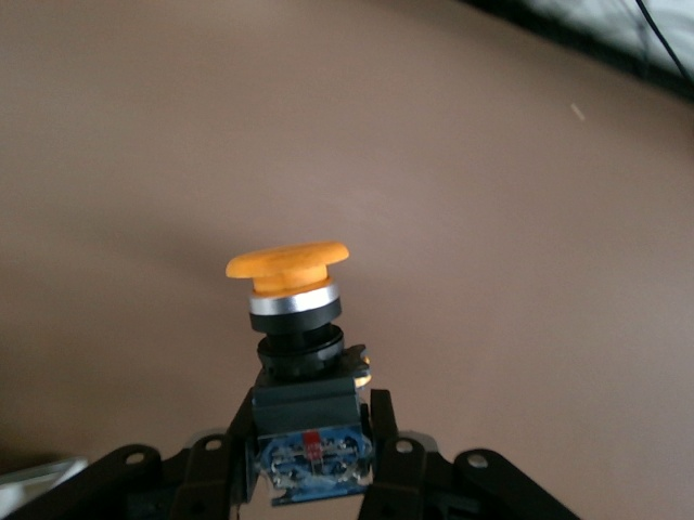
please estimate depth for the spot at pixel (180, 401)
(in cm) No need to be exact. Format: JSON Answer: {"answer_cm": 49}
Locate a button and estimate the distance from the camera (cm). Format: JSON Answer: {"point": [295, 325], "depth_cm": 13}
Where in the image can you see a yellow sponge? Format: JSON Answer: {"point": null}
